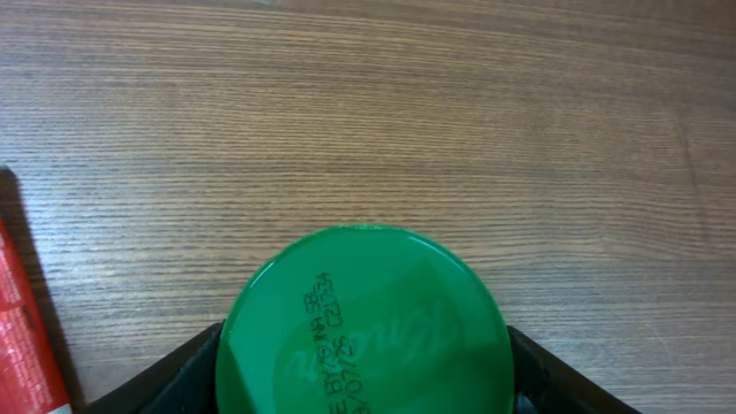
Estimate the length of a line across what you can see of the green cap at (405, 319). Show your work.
Real size ≈ 5.9 cm
Edges: (227, 319), (503, 319)
Apparent size = 503 - 227 = 276 px
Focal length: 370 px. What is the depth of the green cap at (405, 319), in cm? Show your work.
Distance = focal length · real size / apparent size = 370 · 5.9 / 276 = 7.9 cm
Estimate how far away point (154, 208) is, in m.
0.177
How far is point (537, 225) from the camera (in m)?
0.208
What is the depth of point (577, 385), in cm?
6.3
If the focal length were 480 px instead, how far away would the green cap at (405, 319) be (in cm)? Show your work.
Distance = focal length · real size / apparent size = 480 · 5.9 / 276 = 10.3 cm
